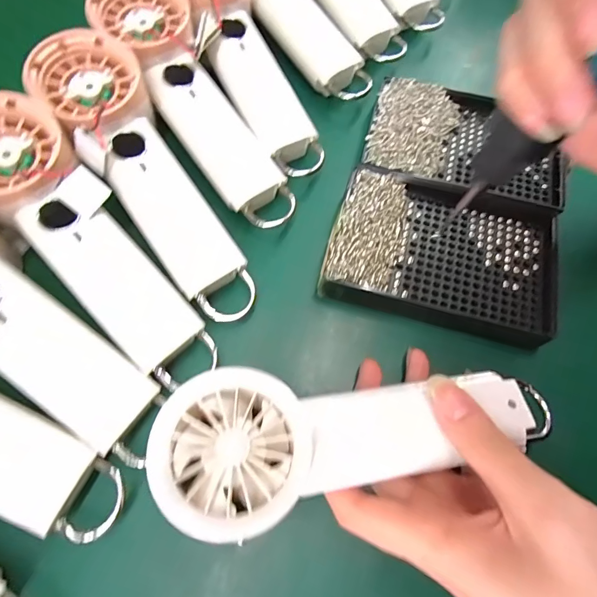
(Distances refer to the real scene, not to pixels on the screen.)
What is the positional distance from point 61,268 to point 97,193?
45 millimetres

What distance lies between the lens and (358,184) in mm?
253

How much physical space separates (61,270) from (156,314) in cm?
5.5

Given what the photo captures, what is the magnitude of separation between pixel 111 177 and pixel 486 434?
239 mm

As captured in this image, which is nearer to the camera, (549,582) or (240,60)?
(549,582)

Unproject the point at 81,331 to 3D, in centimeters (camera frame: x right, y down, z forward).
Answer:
(-11.4, 1.7, 20.6)

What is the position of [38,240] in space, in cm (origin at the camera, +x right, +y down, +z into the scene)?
(-14.2, -3.2, 21.5)

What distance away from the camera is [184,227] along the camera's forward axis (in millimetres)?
237

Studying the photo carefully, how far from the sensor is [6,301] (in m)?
0.20

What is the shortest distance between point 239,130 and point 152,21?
92 mm

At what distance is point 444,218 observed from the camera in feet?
0.84

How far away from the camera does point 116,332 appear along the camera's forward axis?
21.3 cm

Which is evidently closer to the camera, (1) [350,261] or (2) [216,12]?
(1) [350,261]

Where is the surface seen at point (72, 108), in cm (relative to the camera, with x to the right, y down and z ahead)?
(-13.5, -11.3, 23.5)

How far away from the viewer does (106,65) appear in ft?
0.80

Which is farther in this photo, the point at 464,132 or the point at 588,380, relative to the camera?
the point at 464,132

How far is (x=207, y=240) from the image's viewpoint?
0.24 m

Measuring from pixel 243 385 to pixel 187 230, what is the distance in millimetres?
111

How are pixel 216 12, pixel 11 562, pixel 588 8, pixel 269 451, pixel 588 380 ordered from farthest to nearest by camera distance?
1. pixel 216 12
2. pixel 588 380
3. pixel 11 562
4. pixel 269 451
5. pixel 588 8

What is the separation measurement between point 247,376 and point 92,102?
0.639ft

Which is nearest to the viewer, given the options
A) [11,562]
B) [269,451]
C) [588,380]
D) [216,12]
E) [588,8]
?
[588,8]

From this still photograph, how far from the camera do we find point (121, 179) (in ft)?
0.77

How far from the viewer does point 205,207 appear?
9.49 inches
